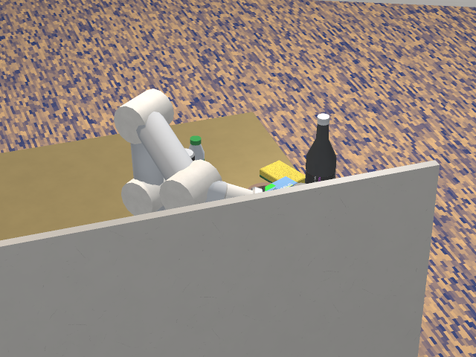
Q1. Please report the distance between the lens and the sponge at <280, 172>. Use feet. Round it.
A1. Close to 11 feet.

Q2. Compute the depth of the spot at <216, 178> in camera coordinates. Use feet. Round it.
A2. Depth: 9 feet.

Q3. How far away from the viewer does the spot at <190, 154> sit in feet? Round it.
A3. Estimated at 10 feet.

